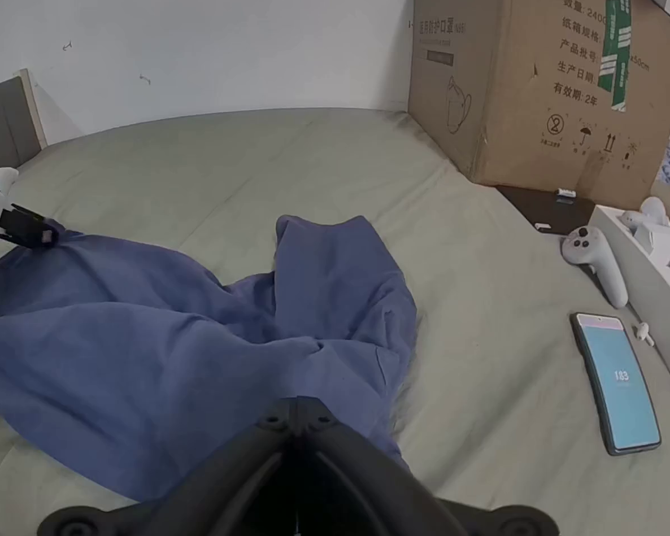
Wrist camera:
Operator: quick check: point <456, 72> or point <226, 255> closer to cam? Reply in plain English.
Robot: The nearer one is point <226, 255>.
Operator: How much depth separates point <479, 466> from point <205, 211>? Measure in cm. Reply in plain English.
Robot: My estimate is 24.2 cm.
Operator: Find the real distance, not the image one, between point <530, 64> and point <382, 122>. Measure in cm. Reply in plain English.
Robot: Just about 50.2 cm.
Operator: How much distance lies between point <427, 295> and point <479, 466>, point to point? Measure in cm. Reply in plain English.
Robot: The distance is about 17.4 cm.
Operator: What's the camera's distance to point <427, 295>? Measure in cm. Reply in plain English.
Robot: Close to 32.1 cm.
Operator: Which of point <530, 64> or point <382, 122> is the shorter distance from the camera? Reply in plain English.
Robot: Pretty sure it's point <530, 64>.
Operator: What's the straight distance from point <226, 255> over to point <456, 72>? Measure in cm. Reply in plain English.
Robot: About 61.7 cm.
